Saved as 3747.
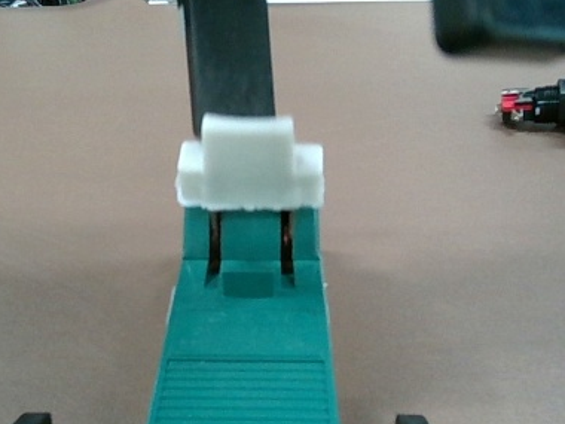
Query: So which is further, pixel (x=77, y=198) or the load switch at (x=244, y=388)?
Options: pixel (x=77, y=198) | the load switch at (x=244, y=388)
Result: pixel (x=77, y=198)
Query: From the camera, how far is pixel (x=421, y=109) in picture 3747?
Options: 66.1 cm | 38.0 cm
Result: 38.0 cm
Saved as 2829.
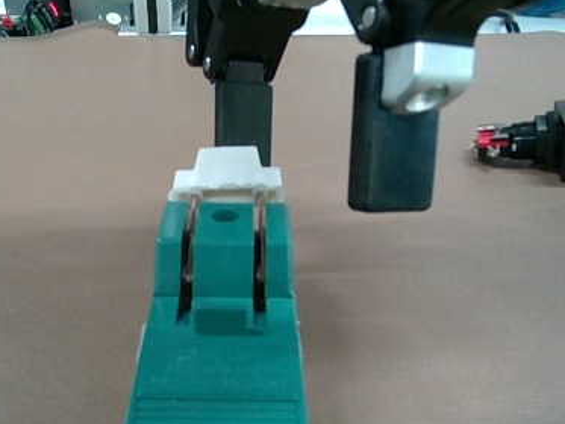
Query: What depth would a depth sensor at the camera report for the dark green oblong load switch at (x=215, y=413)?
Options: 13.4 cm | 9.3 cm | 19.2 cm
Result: 13.4 cm
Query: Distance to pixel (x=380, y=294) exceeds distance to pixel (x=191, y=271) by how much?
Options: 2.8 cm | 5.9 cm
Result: 5.9 cm
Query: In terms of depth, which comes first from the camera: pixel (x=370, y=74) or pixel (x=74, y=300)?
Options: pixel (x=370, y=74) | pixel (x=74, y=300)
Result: pixel (x=370, y=74)
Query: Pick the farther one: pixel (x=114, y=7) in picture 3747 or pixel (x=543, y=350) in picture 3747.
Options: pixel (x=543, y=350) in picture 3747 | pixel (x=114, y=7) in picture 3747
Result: pixel (x=114, y=7) in picture 3747
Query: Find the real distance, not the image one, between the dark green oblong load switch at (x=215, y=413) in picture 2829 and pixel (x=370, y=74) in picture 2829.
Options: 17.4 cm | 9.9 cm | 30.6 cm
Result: 9.9 cm
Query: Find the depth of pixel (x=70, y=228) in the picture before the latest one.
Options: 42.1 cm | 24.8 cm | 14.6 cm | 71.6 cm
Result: 24.8 cm
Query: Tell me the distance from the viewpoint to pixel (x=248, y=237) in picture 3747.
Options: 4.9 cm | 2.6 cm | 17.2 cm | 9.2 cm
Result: 17.2 cm
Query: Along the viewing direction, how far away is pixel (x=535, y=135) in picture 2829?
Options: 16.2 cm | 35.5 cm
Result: 35.5 cm
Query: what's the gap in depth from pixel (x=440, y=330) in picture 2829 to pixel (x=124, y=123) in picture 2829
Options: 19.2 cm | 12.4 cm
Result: 19.2 cm
